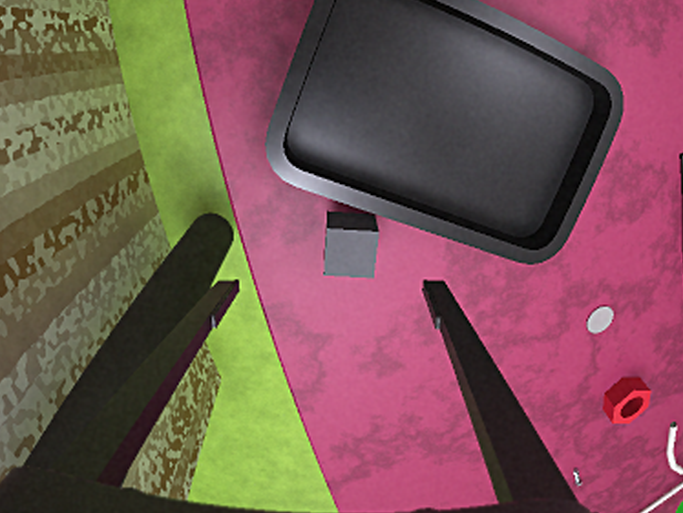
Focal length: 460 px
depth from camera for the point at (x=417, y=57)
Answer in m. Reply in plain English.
Seen from the camera, the point at (x=417, y=57) lies at a depth of 0.193 m.
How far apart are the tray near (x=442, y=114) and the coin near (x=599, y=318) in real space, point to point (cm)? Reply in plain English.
Taking depth into account, the tray near (x=442, y=114) and the coin near (x=599, y=318) are 16.9 cm apart.
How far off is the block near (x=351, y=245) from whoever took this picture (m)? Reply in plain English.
The block near (x=351, y=245) is at a depth of 0.209 m.
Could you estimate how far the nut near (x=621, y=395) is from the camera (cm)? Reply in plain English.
In this image, the depth of the nut near (x=621, y=395) is roughly 27.7 cm.
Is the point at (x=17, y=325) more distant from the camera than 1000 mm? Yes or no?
no
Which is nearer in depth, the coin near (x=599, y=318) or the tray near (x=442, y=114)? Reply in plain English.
Comparing how far the coin near (x=599, y=318) and the tray near (x=442, y=114) are from the camera, the nearer is the tray.
